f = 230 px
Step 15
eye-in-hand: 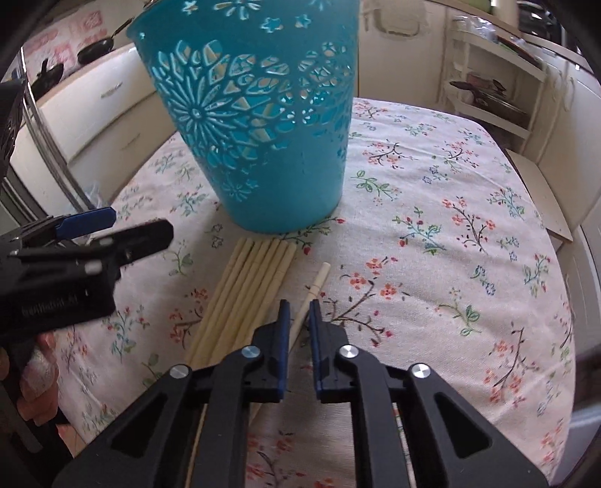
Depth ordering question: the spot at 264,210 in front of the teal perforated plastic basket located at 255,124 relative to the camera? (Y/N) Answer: N
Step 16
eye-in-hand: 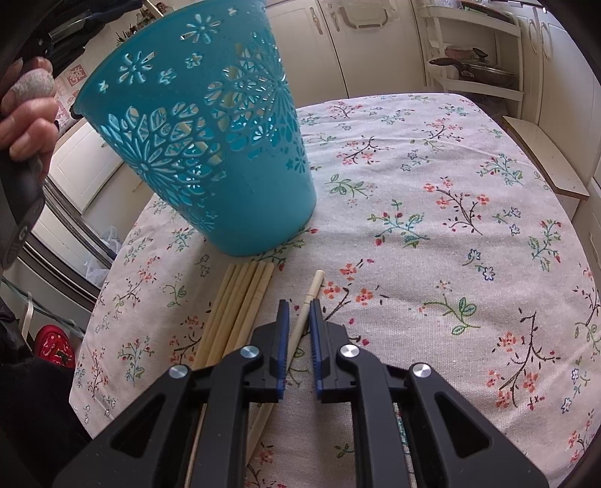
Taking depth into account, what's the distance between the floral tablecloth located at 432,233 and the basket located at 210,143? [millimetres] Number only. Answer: 136
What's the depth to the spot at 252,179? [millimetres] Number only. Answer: 119
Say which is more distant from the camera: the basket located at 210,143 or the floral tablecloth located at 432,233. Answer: floral tablecloth
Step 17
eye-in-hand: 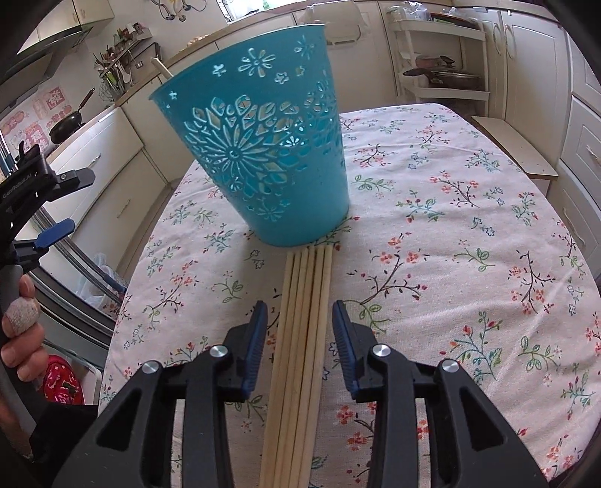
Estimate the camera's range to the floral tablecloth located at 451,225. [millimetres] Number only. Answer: 160
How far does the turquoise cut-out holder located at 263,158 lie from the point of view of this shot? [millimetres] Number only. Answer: 124
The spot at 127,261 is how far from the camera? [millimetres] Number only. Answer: 1011
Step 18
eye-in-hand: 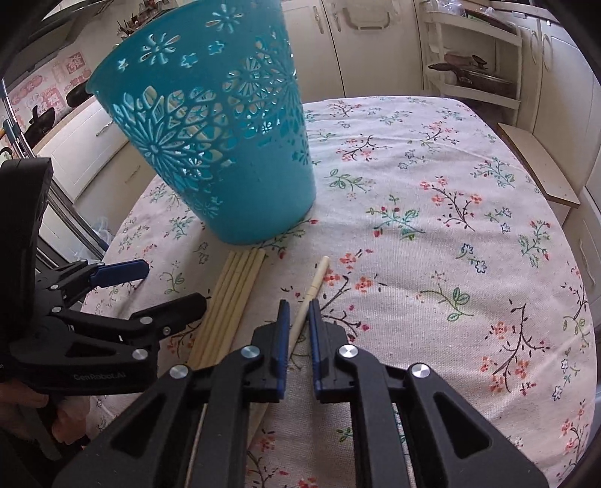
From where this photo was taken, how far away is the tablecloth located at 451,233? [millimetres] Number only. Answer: 130
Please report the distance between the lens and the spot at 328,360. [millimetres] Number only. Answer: 78
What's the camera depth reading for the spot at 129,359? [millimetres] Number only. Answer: 67
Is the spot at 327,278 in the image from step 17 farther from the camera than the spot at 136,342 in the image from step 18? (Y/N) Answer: Y
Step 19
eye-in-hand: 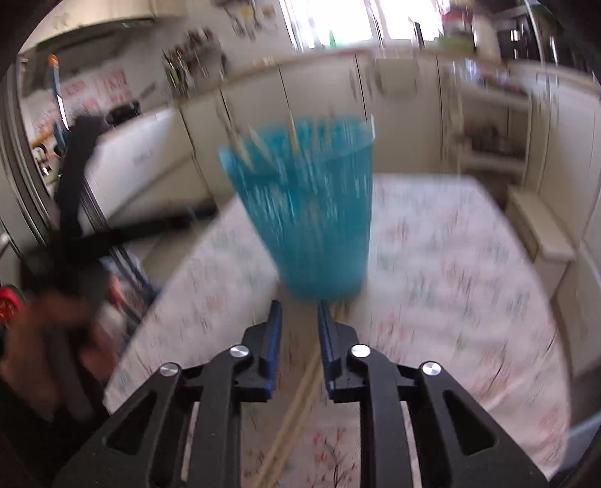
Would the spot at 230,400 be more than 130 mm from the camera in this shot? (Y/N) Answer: N
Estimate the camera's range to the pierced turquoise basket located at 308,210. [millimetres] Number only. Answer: 143
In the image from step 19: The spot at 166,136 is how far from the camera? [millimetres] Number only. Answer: 1054
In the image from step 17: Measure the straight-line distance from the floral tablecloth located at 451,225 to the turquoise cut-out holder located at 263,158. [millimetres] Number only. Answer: 153
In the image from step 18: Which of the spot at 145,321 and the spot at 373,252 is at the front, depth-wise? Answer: spot at 145,321
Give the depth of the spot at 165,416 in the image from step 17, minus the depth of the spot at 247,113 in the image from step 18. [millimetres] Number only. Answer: -43
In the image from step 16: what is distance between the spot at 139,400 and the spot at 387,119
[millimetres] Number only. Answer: 313
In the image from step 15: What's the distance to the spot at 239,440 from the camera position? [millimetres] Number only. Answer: 43
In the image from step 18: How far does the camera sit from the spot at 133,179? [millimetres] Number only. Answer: 993
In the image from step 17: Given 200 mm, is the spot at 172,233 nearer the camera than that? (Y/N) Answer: N
